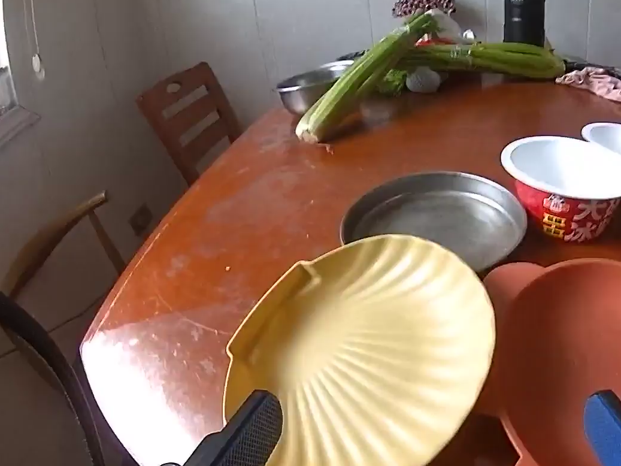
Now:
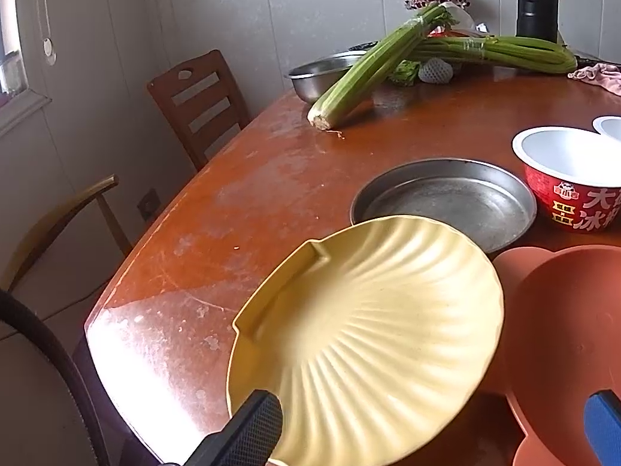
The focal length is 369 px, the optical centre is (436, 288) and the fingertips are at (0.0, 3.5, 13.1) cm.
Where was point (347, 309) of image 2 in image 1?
[340, 331]
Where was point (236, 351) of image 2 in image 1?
[231, 376]
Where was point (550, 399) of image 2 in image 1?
[543, 418]
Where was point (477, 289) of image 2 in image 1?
[468, 309]
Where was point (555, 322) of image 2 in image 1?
[548, 338]
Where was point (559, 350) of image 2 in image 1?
[553, 367]
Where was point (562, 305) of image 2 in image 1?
[553, 321]
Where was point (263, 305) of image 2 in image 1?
[257, 328]
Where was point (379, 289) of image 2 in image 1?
[371, 310]
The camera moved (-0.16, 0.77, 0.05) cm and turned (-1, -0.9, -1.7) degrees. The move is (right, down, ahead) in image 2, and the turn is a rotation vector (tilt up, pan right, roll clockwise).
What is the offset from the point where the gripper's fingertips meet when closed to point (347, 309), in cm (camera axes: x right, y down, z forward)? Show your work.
Same point in image 1: (340, 331)
Lens distortion: small
Without the rotation = (340, 331) rotated by (1, 0.9, 1.7) degrees = (345, 322)
Disparity in y = 322 - 309 = 13 px
Pixels from centre = 322 - 288 = 34 px
Depth = (focal length · move down - pixels from centre · move ahead) / disparity = (369 · 0.77 - 34 · 0.05) / 13 = (284.13 - 1.7) / 13 = 282.43 / 13 = 21.7 cm
Right of the camera = (x - centre x) · depth / focal length = (347 - 436) · 21.7 / 369 = -5.2 cm
Down from the camera = (y - centre y) · depth / focal length = (309 - 288) · 21.7 / 369 = 1.2 cm
From the fingertips = (right, down, depth) - fingertips = (-5.2, 1.2, 21.7) - (0.0, 3.5, 13.1) = (-5.2, -2.3, 8.6) cm
If I closed now, would that point be between the fingertips? no
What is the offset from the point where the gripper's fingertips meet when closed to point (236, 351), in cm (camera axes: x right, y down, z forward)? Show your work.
Same point in image 1: (231, 376)
Lens distortion: too large to triangulate
Estimated depth ≈ 17.6 cm
Right of the camera ≈ -10.8 cm
Down from the camera ≈ 3.4 cm
From the fingertips = (right, down, depth) - fingertips = (-10.8, 3.4, 17.6) - (0.0, 3.5, 13.1) = (-10.8, -0.1, 4.5) cm
If I closed now, would that point be between the fingertips? no
